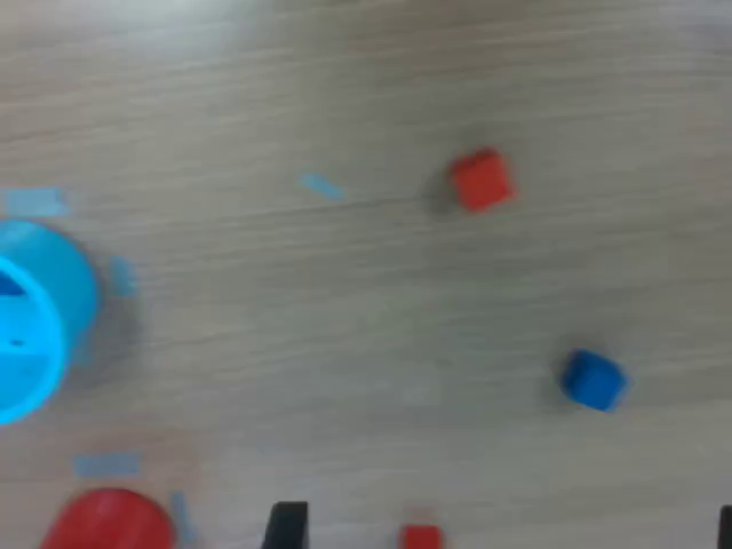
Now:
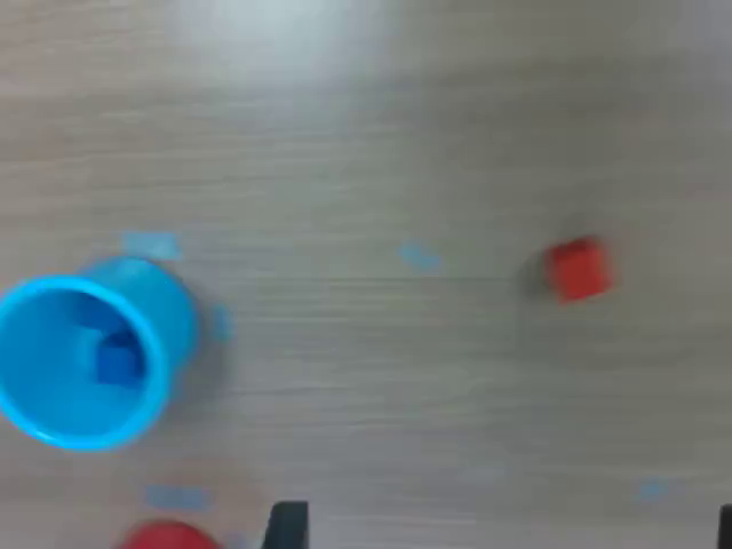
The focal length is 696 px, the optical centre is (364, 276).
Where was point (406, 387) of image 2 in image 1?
[324, 319]
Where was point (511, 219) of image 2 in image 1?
[409, 134]
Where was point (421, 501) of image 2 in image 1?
[353, 431]
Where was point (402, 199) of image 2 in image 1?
[295, 125]
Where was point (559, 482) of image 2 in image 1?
[484, 393]
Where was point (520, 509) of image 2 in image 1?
[450, 425]
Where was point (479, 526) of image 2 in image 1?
[413, 447]
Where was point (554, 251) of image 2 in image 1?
[454, 163]
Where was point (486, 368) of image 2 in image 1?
[402, 291]
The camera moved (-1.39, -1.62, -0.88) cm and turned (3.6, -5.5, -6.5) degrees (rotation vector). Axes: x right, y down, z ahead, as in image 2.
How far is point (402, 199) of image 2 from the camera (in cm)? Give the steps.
Match in image 1: (295, 125)
Lens distortion: small
With the camera's turn undone = (295, 125) rotated by (-3.6, 5.5, 6.5) degrees = (377, 168)
Shift in y = 168 − 199 = -31 px
Pixels from centre = 168 − 276 = -108 px
Depth = (focal length × move down − pixels from centre × move ahead) / shift = (696 × (-1.62) − (-108) × (-0.88)) / (-31) = (-1127.52 − 95.04) / (-31) = -1222.56 / (-31) = 39.4 cm
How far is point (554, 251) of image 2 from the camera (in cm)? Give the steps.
Match in image 1: (454, 163)
Lens distortion: small
With the camera's turn undone = (454, 163) rotated by (-3.6, 5.5, 6.5) degrees = (532, 221)
Shift in y = 221 − 251 = -30 px
Pixels from centre = 221 − 276 = -55 px
Depth = (focal length × move down − pixels from centre × move ahead) / shift = (696 × (-1.62) − (-55) × (-0.88)) / (-30) = (-1127.52 − 48.4) / (-30) = -1175.92 / (-30) = 39.2 cm
